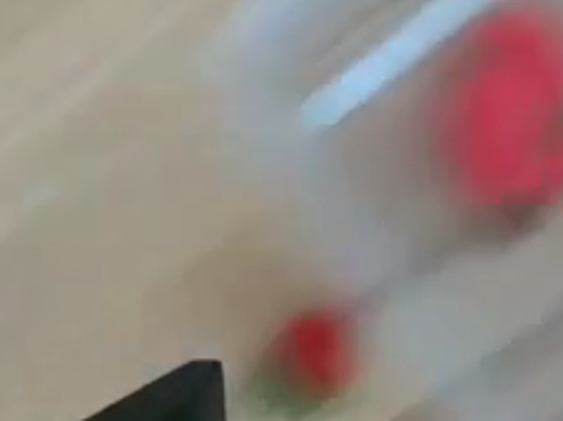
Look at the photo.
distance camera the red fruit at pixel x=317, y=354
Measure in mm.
301 millimetres.
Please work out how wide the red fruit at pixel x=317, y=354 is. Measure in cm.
2.9 centimetres.
